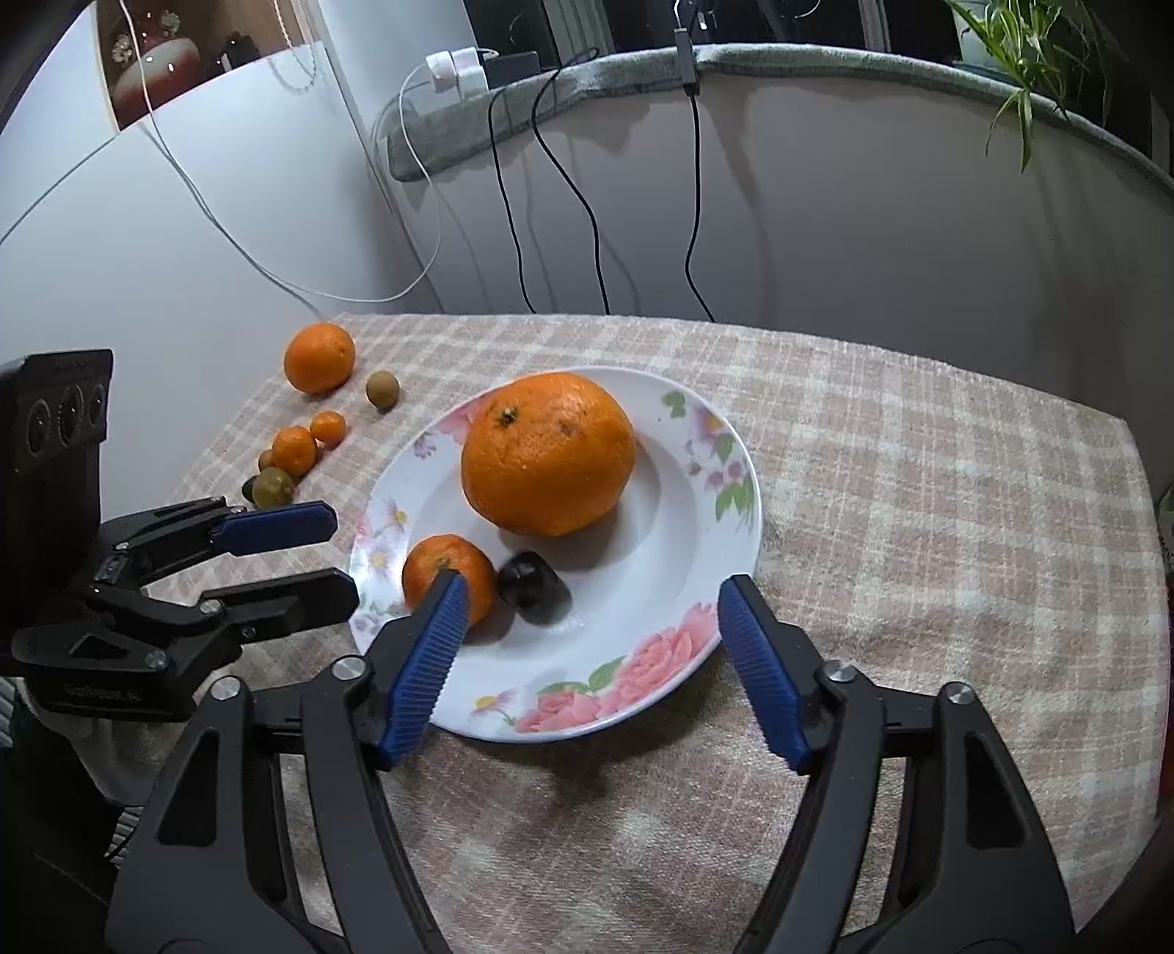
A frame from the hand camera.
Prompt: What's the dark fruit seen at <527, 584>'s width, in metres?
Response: 0.022 metres

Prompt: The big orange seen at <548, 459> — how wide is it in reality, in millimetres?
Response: 66 millimetres

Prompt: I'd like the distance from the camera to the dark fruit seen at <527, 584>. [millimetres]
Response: 166 millimetres

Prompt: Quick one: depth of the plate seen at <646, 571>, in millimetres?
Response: 178 millimetres

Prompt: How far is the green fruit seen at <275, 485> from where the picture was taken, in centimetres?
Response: 26.3 centimetres

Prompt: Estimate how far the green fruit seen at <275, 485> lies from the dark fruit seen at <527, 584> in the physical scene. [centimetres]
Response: 22.3 centimetres

